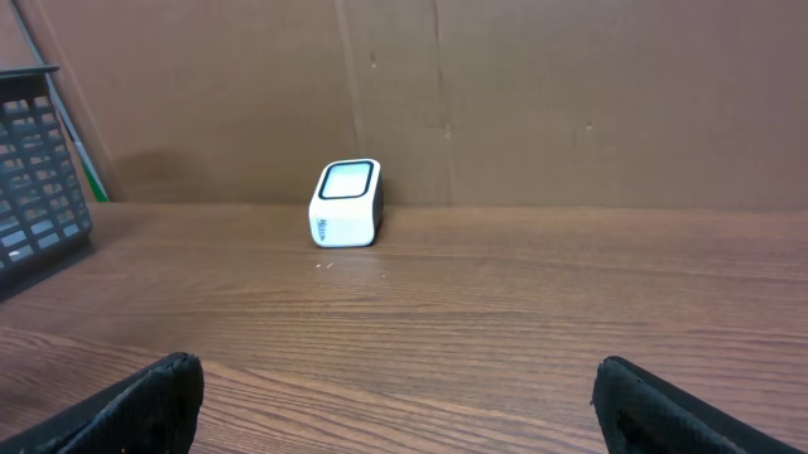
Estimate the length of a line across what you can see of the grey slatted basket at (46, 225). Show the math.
Physical size ≈ 28.1 cm
Edges: (45, 66), (45, 265)
Size in pixels = 265 - 66 = 199 px
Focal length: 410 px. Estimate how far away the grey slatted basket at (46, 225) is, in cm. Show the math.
Depth = focal length × physical size / size in pixels = 410 × 28.1 / 199 = 57.9 cm
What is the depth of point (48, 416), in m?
0.348
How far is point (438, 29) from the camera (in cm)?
54.5
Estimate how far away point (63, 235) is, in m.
0.606
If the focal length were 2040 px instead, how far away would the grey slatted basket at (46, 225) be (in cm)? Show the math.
Depth = focal length × physical size / size in pixels = 2040 × 28.1 / 199 = 288.1 cm
